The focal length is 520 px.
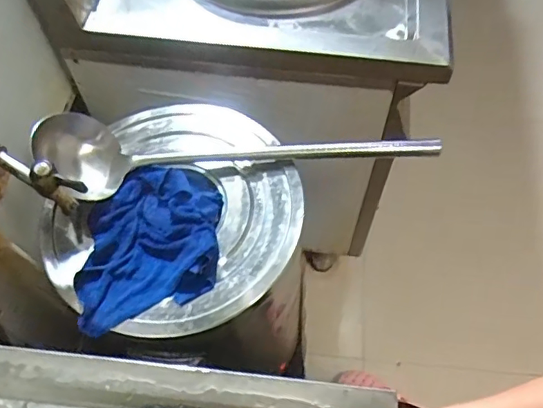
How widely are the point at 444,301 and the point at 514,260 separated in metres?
0.516

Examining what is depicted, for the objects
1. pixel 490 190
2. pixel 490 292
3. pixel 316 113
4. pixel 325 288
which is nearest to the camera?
pixel 316 113

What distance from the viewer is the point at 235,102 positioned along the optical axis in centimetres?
81.0

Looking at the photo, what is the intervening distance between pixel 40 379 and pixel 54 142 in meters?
0.274

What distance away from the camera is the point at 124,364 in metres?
0.505

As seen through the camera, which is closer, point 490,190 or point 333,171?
point 333,171

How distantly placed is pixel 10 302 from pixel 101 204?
236mm

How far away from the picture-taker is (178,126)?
703 millimetres

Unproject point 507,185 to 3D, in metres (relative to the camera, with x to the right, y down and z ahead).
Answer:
(0.974, -0.076, 2.161)

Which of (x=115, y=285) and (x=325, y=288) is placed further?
(x=325, y=288)

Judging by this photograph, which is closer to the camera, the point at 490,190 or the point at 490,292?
the point at 490,190

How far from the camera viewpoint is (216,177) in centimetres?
68.1

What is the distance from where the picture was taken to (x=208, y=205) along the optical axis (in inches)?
25.23

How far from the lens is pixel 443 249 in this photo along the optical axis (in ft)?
6.719

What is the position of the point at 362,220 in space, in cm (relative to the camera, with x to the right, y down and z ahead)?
(19.3, 3.6, 111.1)

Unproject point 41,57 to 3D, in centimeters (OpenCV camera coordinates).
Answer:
(-34.0, -21.6, 77.3)

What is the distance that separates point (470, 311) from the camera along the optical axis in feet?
7.579

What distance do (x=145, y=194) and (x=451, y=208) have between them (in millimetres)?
1633

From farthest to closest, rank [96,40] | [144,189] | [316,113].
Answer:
[316,113], [96,40], [144,189]

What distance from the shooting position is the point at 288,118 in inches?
32.67

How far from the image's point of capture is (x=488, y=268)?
228.2cm

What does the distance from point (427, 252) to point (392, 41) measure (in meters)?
1.394

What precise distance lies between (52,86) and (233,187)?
0.361 meters
